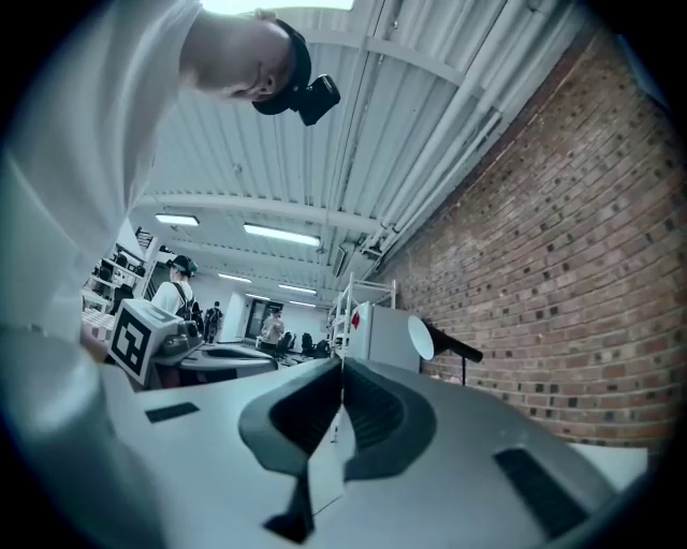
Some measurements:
Operator: Find the distance between pixel (279, 267) and the camera.
Robot: 3.80 m or so.
Operator: Find the distance between pixel (451, 323) and the camera.
Robot: 1.09 m or so.
Operator: Find the distance between pixel (336, 331) and the camera.
Robot: 2.56 m or so.
Operator: Find the distance between pixel (424, 243) and the camera.
Robot: 1.65 m or so.
Operator: Find the distance between pixel (215, 271) and the camera.
Robot: 4.09 m or so.
Operator: Find the distance between pixel (340, 199) and the camera.
Robot: 2.04 m or so.
Operator: Guess how far pixel (376, 344) is from the lens.
Robot: Around 1.22 m.
Operator: Pixel (279, 267) is how far from pixel (376, 344)?
Robot: Around 3.26 m.
